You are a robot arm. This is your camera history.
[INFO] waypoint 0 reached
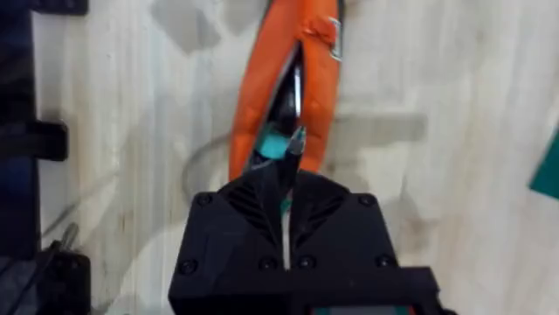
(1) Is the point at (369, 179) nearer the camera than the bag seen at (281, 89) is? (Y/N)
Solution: N
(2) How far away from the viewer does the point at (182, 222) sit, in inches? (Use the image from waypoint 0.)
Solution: 15.6 inches
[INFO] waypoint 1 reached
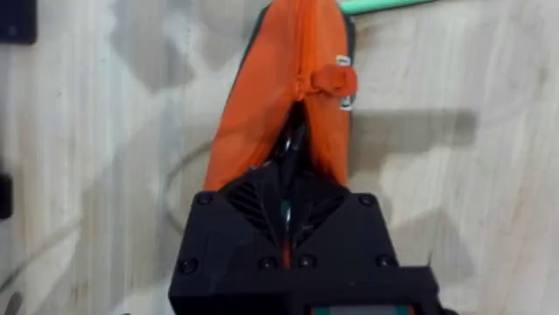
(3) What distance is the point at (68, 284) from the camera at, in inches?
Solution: 12.9 inches
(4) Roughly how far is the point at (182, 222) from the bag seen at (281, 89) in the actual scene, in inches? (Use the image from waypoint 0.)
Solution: 8.8 inches
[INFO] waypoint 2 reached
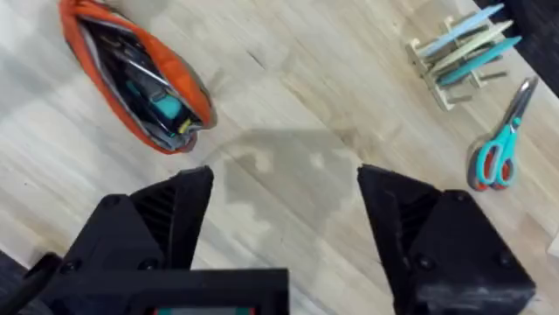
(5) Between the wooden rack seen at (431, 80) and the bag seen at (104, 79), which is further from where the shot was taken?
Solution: the wooden rack
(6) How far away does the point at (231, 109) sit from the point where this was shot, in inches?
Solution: 18.9 inches
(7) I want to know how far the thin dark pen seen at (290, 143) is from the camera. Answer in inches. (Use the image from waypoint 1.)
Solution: 7.5 inches
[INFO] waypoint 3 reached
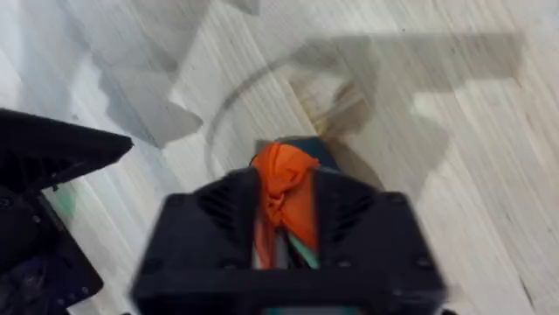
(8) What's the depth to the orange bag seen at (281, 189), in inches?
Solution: 8.3 inches
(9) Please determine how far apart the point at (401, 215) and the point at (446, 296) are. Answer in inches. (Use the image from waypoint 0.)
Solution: 4.4 inches
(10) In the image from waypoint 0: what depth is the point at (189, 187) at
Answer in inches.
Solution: 15.3 inches
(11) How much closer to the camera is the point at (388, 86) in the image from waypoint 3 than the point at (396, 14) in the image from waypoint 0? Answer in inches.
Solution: 3.6 inches
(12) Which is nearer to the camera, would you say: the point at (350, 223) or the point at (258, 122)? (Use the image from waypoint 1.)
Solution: the point at (350, 223)
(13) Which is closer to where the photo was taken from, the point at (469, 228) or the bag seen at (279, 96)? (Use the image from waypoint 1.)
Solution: the bag seen at (279, 96)
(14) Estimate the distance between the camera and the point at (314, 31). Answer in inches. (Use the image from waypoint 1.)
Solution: 7.4 inches
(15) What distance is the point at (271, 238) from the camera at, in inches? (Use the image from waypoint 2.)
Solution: 19.8 inches
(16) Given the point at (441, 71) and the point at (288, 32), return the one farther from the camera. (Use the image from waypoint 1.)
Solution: the point at (441, 71)
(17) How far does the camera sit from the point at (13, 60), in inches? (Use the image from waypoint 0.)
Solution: 14.8 inches
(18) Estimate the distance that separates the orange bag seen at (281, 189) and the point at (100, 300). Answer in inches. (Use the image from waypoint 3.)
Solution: 11.4 inches
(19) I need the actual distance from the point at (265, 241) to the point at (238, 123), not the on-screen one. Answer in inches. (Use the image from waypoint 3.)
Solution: 4.3 inches
